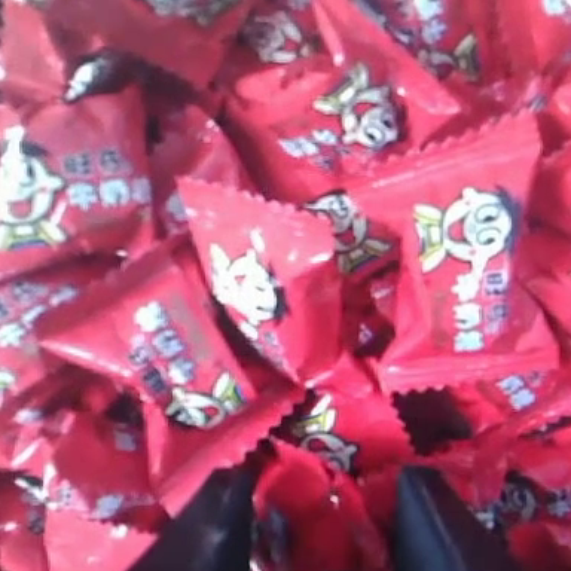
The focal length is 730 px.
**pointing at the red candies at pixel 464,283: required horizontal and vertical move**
right by 22 millimeters and up by 38 millimeters

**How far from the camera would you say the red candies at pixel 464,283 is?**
114 millimeters

